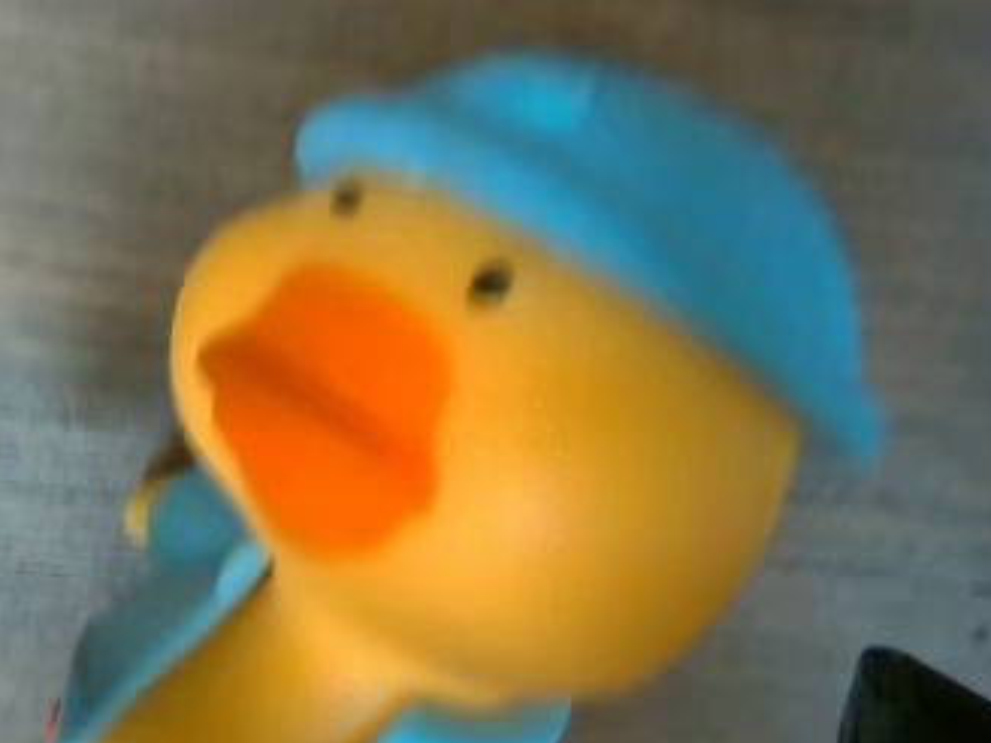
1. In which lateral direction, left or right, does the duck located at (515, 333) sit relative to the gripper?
Relative to the gripper, the duck located at (515, 333) is on the right.
